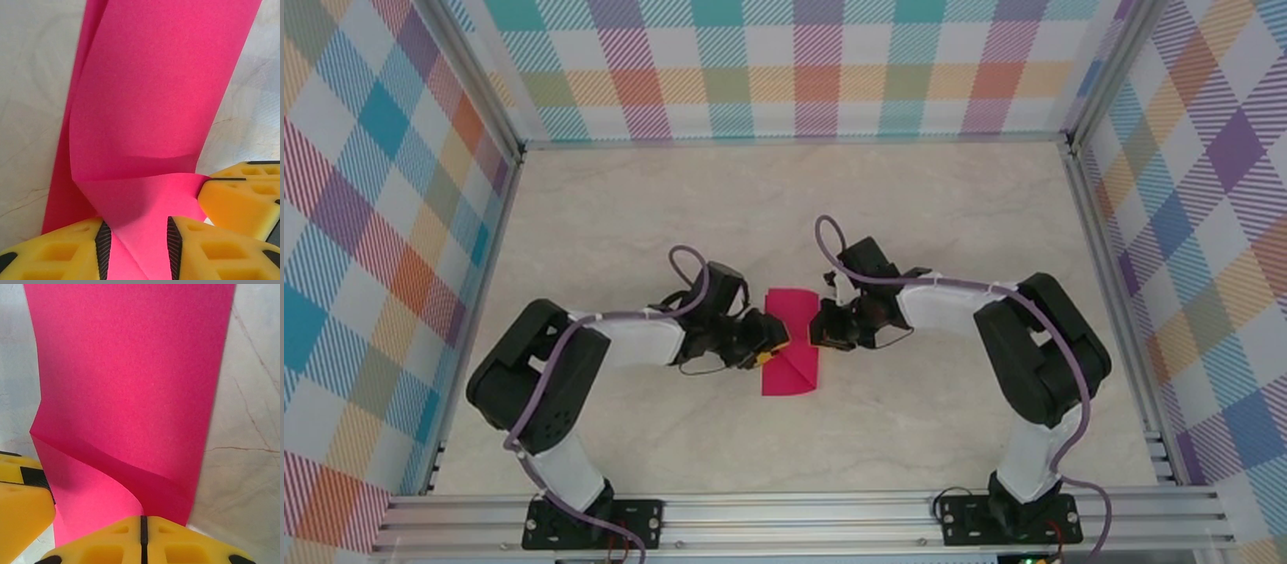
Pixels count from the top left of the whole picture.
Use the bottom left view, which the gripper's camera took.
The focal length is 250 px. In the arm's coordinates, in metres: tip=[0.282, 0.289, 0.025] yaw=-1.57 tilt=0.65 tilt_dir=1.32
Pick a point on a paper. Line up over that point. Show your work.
Paper: pixel (131, 366)
Spot straight below the gripper: (162, 513)
Offset right in the image ~ -0.013 m
Offset up in the image ~ 0.058 m
Image right, in the arm's axes = (cos(yaw), sin(yaw)) = (cos(-1.57), sin(-1.57)) = (0.001, -1.000)
Image up, in the arm's axes = (-sin(yaw), cos(yaw)) = (1.000, 0.001)
Move = offset right * image right + offset up * image up = -0.013 * (0.001, -1.000) + 0.058 * (1.000, 0.001) = (0.058, 0.013) m
New position = tip + move = (0.282, 0.289) + (0.058, 0.013) = (0.340, 0.302) m
Distance to move = sqrt(0.058**2 + 0.013**2) = 0.059 m
Lined up already (within 0.02 m)? 0.059 >= 0.02, so no
